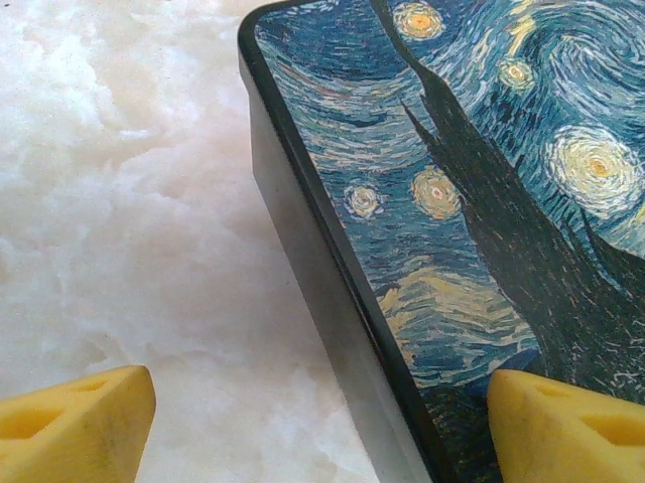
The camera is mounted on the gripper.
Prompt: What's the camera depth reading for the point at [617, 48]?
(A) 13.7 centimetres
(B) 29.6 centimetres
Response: (A) 13.7 centimetres

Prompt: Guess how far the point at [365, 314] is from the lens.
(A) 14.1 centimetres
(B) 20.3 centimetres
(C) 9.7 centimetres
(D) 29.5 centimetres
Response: (C) 9.7 centimetres

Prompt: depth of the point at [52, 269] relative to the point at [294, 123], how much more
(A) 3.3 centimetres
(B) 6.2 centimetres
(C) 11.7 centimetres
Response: (B) 6.2 centimetres

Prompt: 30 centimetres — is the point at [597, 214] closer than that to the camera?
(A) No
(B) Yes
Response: (B) Yes

